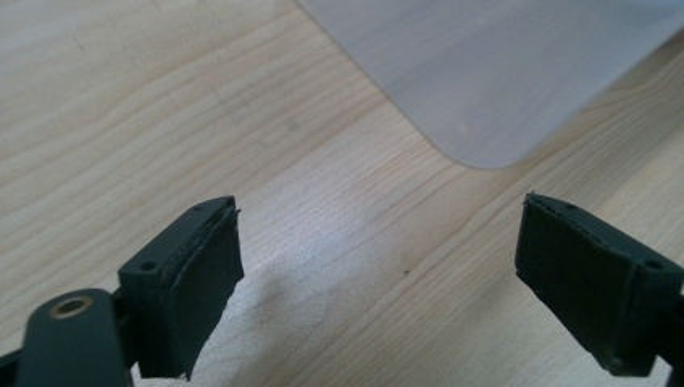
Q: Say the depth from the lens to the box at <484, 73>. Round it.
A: 0.17m
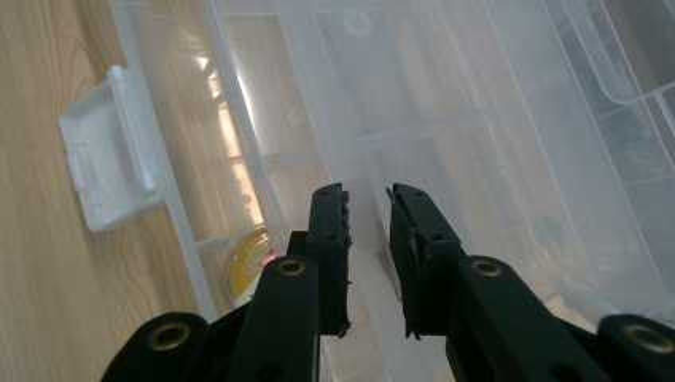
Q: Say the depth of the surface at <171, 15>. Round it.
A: 0.27m
